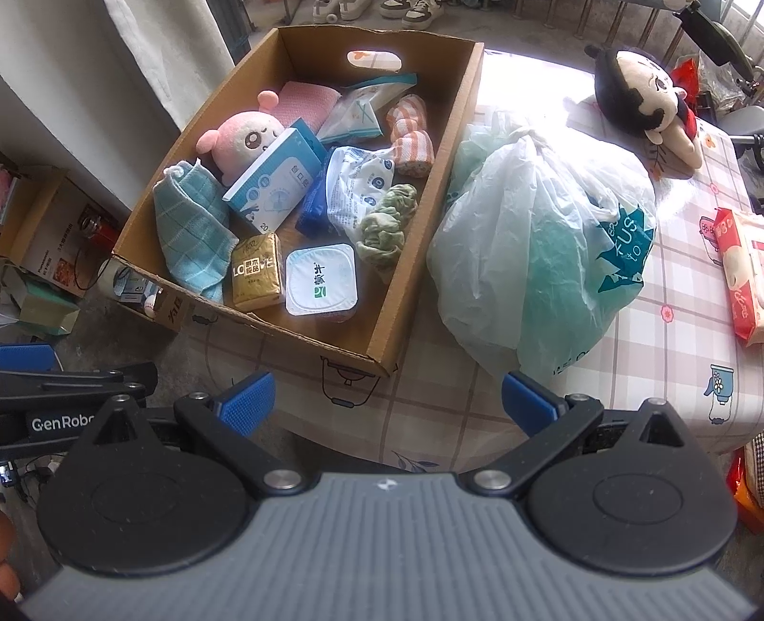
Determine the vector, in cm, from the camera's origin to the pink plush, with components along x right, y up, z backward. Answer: (-15.3, 17.1, -34.5)
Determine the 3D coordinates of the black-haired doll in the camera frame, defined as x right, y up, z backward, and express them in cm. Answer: (34.2, 25.2, -33.1)
